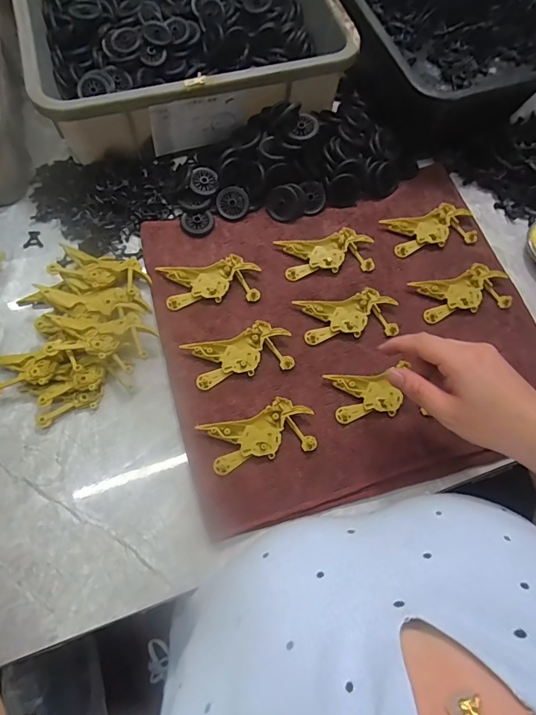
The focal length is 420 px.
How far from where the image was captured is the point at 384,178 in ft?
1.634

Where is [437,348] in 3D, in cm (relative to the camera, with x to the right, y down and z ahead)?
(12.8, -0.7, 31.9)

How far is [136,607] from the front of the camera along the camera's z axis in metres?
0.351

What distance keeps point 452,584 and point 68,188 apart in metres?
0.520

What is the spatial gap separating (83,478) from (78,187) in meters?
0.319

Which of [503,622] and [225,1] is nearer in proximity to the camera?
[503,622]

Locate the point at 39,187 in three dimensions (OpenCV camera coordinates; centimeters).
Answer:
(-26.7, -19.9, 49.2)

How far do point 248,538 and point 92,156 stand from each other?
453 mm

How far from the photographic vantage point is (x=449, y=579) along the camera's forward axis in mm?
245

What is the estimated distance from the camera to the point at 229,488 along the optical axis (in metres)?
0.383

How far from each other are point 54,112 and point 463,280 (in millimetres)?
462

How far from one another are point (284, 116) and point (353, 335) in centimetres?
24.7

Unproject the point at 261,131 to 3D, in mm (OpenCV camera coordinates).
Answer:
(-7, -262, 487)

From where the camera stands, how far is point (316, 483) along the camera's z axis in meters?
0.392

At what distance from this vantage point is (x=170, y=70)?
0.555m

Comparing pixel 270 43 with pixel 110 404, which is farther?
pixel 270 43

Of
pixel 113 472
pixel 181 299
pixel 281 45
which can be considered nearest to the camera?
pixel 113 472

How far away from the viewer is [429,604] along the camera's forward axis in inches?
9.14

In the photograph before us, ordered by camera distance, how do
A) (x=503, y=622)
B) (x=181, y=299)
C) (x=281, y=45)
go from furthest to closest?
1. (x=281, y=45)
2. (x=181, y=299)
3. (x=503, y=622)

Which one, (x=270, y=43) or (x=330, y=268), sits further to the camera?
(x=270, y=43)

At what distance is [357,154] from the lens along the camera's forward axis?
49.1 cm

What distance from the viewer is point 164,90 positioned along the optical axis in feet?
1.406

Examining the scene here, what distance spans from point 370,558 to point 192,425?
19.5cm
